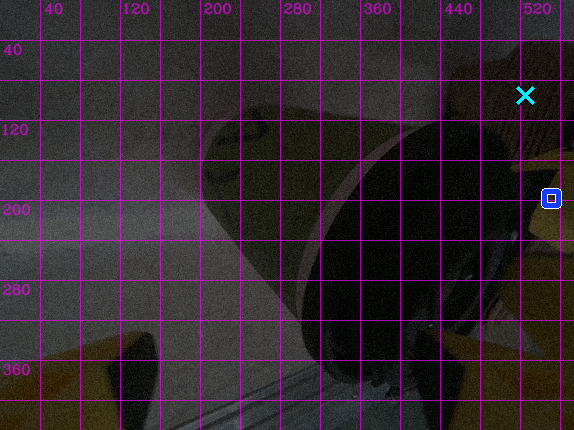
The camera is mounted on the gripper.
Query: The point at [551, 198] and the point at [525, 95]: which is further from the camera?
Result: Looks like the point at [525, 95].
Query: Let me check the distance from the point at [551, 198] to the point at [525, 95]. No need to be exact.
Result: Best guess: 4 in.
